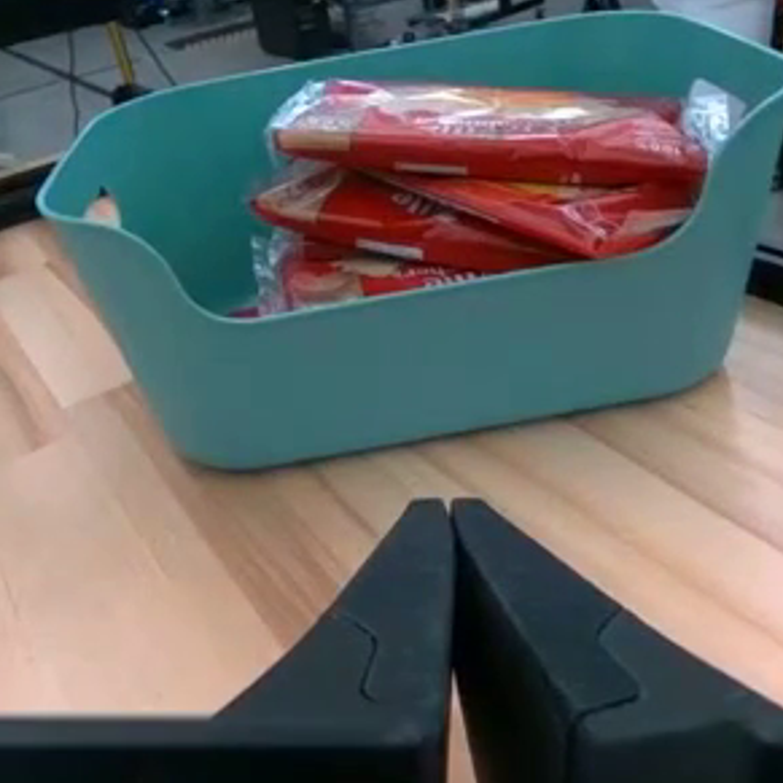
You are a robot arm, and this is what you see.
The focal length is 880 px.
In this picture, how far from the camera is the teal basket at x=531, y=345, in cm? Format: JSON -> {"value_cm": 33.5}
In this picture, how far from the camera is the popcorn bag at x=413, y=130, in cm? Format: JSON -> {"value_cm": 32.9}
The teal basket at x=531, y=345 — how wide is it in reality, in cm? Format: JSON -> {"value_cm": 24.4}
